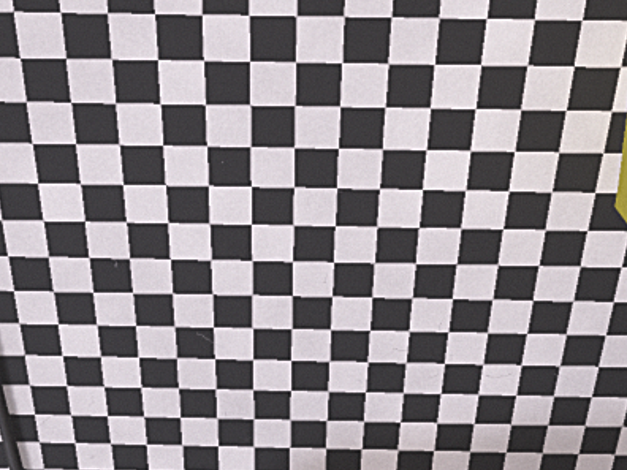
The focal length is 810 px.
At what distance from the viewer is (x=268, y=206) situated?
0.210 meters

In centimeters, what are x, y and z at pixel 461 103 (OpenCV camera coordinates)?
(3.6, -3.2, 19.7)

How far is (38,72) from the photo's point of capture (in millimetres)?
192

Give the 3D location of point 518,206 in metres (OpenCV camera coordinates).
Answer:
(0.053, -0.007, 0.211)

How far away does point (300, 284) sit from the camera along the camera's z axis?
0.726 feet

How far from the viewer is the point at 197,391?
239 mm

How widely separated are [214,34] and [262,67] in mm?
14

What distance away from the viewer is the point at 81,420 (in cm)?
24.4

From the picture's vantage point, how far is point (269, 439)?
248mm

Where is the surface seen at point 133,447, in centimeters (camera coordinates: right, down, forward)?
(-5.5, 6.5, 24.9)

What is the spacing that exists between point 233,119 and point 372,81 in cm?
3.5

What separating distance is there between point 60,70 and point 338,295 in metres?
0.093

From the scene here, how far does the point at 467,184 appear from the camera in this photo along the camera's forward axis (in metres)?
0.208

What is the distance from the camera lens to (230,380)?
237 millimetres

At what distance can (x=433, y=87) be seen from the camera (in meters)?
0.195
